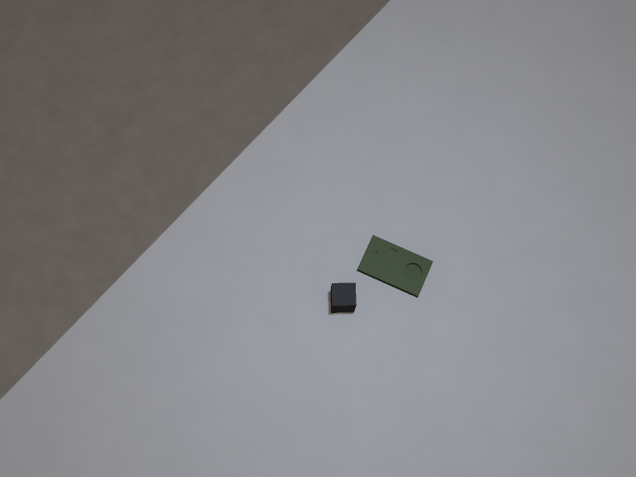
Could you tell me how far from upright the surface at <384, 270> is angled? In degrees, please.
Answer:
90°.
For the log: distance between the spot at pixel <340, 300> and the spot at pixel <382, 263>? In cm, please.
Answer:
8.6 cm.
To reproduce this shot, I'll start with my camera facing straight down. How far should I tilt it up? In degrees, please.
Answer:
18°.
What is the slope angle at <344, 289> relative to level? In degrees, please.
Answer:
0°.
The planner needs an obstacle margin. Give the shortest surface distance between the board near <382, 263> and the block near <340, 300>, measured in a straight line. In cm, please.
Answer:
2.6 cm.
